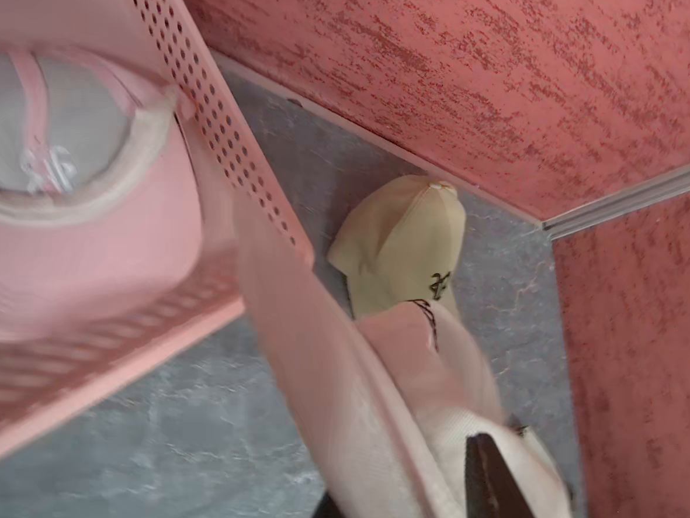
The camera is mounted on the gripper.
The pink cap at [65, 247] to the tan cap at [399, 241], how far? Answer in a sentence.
The 3D distance between the pink cap at [65, 247] and the tan cap at [399, 241] comes to 28.6 cm.
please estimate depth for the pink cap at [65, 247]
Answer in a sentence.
Measured from the camera, the pink cap at [65, 247] is 34.8 cm away.
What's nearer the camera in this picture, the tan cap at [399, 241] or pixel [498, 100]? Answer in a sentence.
For the tan cap at [399, 241] versus pixel [498, 100], closer to the camera is the tan cap at [399, 241].
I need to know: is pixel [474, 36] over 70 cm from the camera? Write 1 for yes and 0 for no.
0
